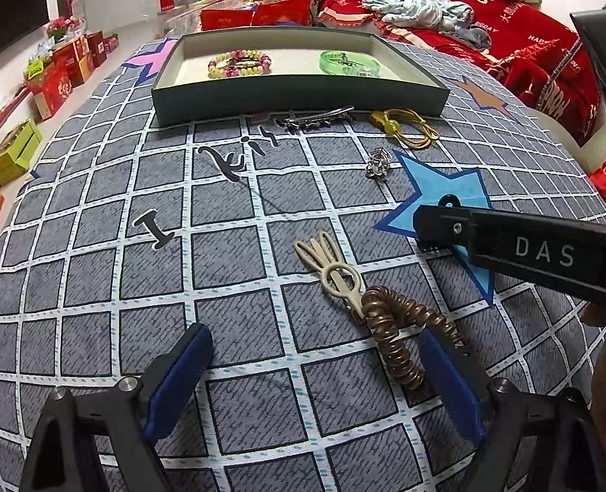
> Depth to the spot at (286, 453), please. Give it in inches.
3.6 inches.
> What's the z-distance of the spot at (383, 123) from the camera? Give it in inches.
8.8 inches.
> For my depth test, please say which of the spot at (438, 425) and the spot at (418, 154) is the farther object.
The spot at (418, 154).
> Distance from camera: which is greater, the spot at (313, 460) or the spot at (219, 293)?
The spot at (219, 293).
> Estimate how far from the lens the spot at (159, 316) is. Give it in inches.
4.7 inches.
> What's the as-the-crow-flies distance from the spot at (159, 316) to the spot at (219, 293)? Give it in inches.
1.3 inches.
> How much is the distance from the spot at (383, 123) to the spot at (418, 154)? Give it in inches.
1.7 inches.
